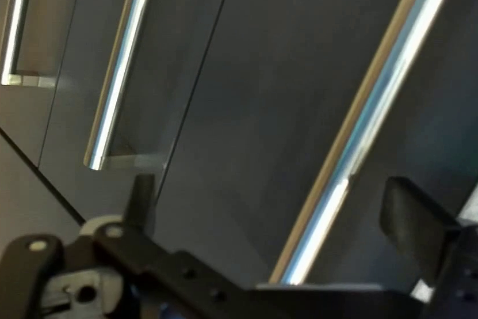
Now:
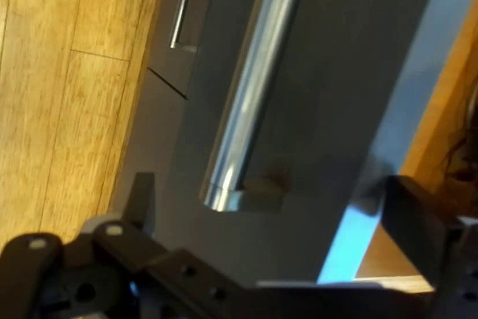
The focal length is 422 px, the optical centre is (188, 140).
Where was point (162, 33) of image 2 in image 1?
out of view
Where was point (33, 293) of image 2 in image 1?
on the gripper
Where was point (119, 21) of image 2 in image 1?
out of view
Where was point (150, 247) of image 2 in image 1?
on the gripper
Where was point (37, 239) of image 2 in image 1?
on the gripper
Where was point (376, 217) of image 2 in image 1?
moved
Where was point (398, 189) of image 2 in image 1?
on the gripper
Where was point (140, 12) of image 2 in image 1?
out of view
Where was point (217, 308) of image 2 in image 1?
on the gripper
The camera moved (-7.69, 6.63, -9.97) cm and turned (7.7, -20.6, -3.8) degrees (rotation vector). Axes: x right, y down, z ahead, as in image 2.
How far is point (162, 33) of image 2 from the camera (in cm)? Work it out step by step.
Match in image 1: out of view, so can't triangulate
Depth ≈ 85.7 cm
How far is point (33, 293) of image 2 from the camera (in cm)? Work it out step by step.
Match in image 1: it moves with the camera, so can't triangulate
Depth ≈ 8.9 cm
